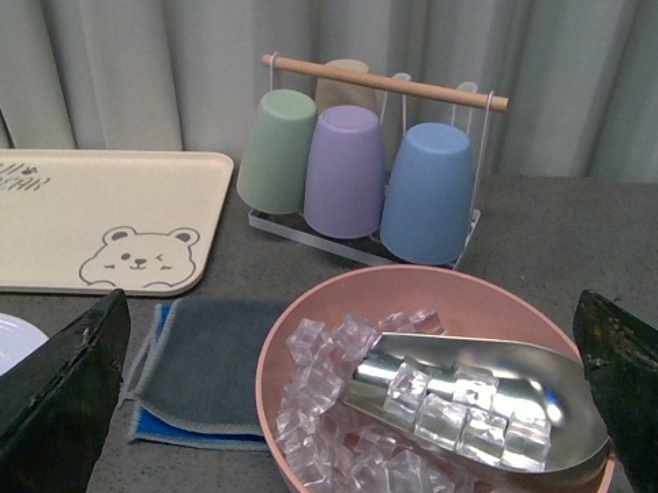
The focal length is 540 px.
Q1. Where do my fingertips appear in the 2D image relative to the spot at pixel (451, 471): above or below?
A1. above

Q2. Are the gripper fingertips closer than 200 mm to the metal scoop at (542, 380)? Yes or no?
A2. no

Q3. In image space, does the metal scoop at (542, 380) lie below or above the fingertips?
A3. below

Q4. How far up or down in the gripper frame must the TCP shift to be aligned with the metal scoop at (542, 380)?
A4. 182 mm down

